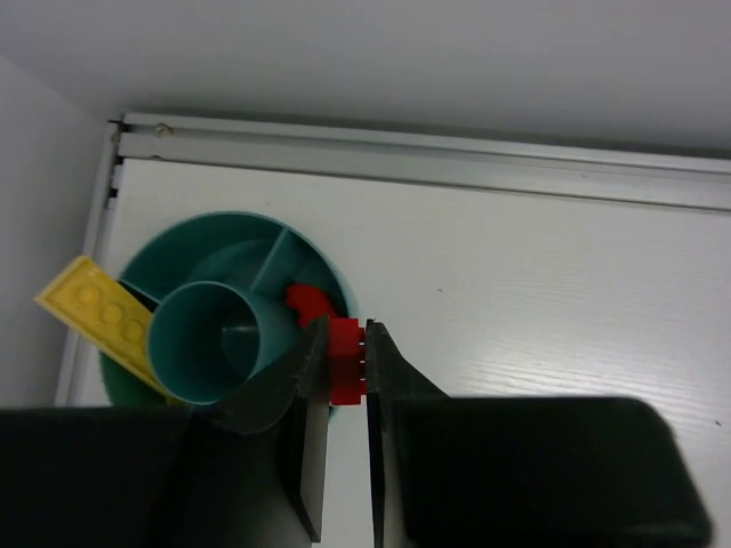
The depth of the flat yellow lego plate @ 97,306 is 244 millimeters.
From the viewpoint of this photo, the teal bowl @ 211,228 is 281 millimeters away.
As the crow flies, the white table @ 548,285 to the flat yellow lego plate @ 97,306 is 296 millimeters.
Between the wall @ 34,228 and the white table @ 548,285, the one more in the foreground is the white table.
The offset in depth of the point at 230,186 relative to the point at 182,376 is 116 millimeters.
In the comparison between the point at 95,284 and the point at 319,160, the closer to the camera is the point at 95,284.
A straight line from the wall @ 34,228 to the teal bowl @ 211,228 would be 223 millimeters long.
The point at 338,22 sits 266 millimeters from the camera.
